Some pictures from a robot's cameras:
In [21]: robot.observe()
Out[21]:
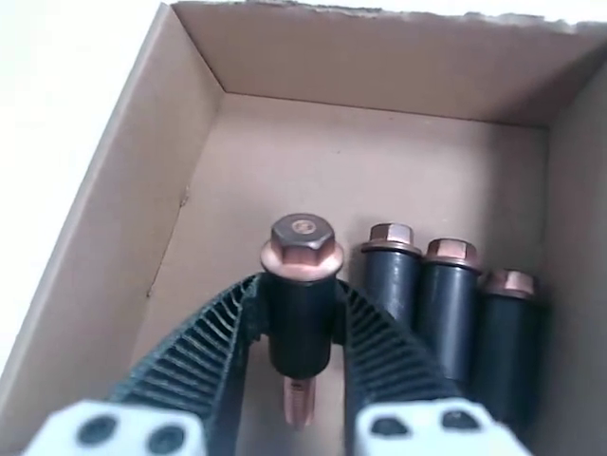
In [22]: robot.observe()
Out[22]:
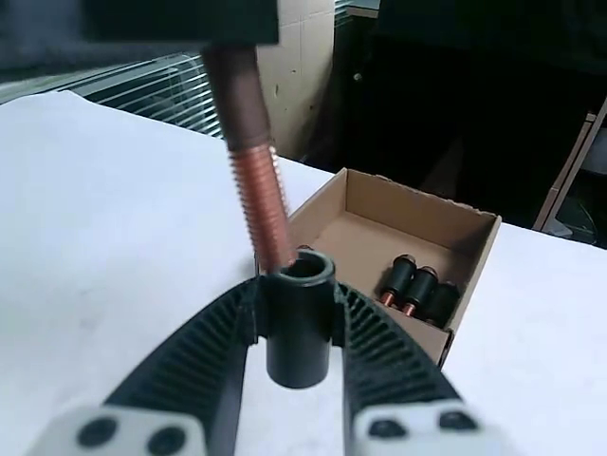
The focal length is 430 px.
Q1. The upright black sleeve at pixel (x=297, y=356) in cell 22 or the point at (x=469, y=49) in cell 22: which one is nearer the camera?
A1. upright black sleeve at pixel (x=297, y=356) in cell 22

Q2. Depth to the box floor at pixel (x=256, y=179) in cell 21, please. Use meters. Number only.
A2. 0.182

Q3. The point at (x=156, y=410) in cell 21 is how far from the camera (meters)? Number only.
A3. 0.079

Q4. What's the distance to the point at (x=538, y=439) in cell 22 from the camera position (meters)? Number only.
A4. 0.267

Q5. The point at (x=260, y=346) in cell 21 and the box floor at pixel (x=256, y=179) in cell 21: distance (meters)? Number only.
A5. 0.069

